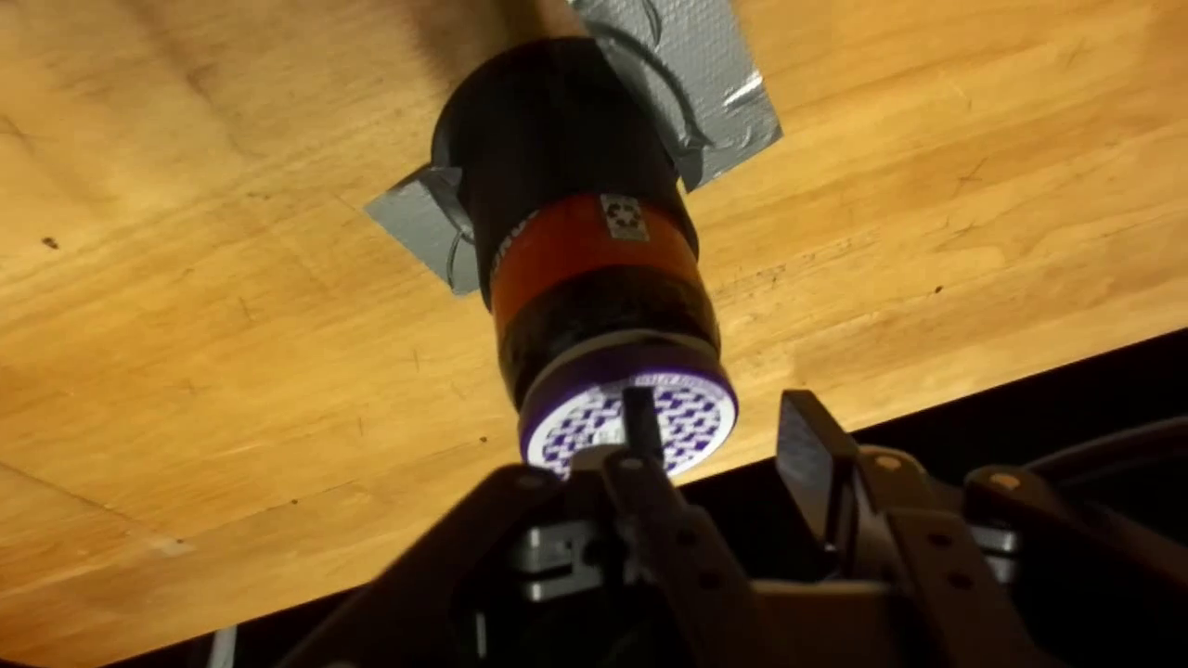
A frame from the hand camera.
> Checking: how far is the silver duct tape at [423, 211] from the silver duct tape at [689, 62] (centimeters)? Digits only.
12.4
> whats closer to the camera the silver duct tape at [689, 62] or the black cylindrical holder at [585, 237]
black cylindrical holder
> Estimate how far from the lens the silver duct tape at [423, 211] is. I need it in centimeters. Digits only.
29.0
